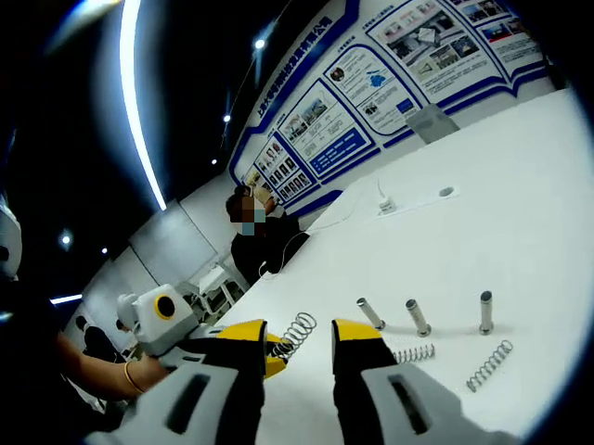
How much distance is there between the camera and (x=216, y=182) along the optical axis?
4704 mm

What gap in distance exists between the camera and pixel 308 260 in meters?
0.613

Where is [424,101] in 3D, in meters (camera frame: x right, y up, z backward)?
(1.231, 1.271, -1.330)

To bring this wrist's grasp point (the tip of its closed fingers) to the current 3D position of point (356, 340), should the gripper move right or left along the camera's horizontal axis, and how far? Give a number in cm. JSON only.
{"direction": "right", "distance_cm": 2.2}

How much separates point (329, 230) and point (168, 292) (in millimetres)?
615

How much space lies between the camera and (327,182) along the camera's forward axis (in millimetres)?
2987

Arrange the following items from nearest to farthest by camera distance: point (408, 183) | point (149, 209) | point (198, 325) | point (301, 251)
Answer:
point (198, 325), point (408, 183), point (301, 251), point (149, 209)

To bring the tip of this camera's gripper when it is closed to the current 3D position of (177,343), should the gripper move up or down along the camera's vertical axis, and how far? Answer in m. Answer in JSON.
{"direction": "down", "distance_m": 0.061}

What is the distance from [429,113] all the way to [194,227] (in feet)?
15.753

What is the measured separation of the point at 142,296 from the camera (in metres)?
0.143

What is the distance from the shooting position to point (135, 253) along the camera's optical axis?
331.1 cm

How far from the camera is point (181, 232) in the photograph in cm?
401.0

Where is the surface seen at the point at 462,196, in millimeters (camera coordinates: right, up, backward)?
(336, 69, -297)

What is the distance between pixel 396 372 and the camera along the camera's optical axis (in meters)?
0.050

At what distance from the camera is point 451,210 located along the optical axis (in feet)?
0.972

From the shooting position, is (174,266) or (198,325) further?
(174,266)

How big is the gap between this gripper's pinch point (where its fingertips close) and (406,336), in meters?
0.147

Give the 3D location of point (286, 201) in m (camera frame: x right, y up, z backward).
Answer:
(-0.296, 0.576, -4.027)

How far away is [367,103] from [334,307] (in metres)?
2.199

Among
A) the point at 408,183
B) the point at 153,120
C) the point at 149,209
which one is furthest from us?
the point at 149,209

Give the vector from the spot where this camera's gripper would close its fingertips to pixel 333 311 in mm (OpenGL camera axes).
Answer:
(54, -84, -194)

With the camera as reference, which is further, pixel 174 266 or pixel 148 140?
pixel 174 266

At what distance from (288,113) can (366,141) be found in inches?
47.95

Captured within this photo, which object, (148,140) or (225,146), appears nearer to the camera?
(148,140)

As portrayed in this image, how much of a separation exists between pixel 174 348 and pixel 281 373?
0.184m

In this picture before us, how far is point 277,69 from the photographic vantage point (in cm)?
201.5

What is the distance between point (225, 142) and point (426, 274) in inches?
182.34
